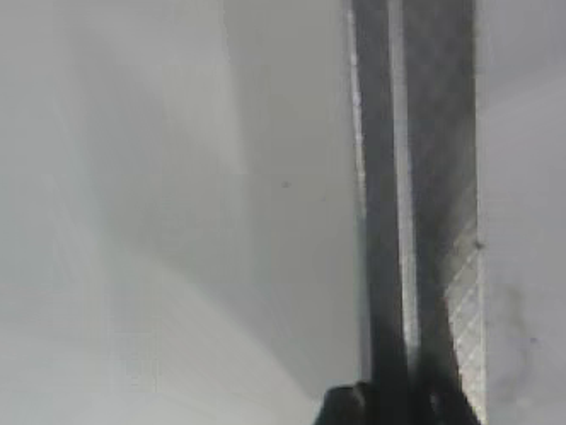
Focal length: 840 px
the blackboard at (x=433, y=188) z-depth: 12 cm.
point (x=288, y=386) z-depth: 14 cm.
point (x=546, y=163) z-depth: 12 cm.
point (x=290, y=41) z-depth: 12 cm.
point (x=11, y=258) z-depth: 13 cm.
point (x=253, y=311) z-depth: 13 cm.
